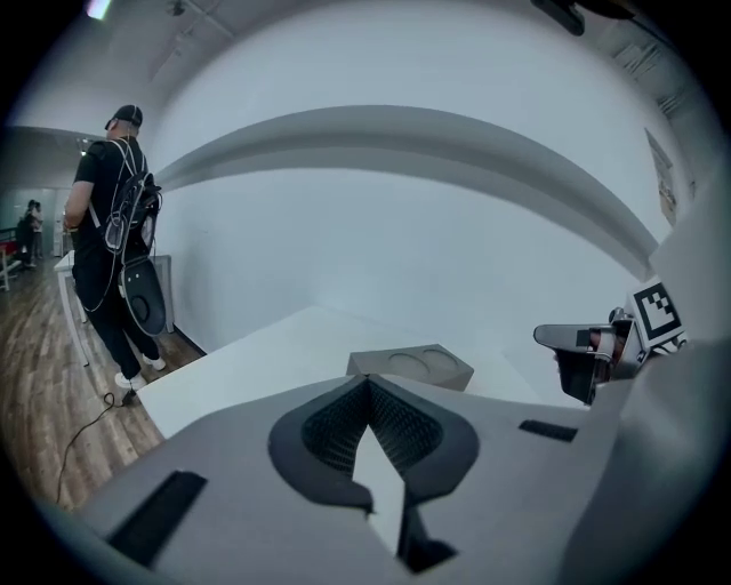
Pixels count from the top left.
- distance between the surface at (209,229) and the surface at (323,139) (mm): 857
- the surface at (362,365) depth estimate (mm): 288
- the surface at (209,229) camera depth (mm): 812
- the surface at (323,139) observed depth (mm): 584
- d_depth(the surface at (275,273), the surface at (471,187)) (mm): 231
- distance the surface at (275,273) to the surface at (367,383) (mm): 760
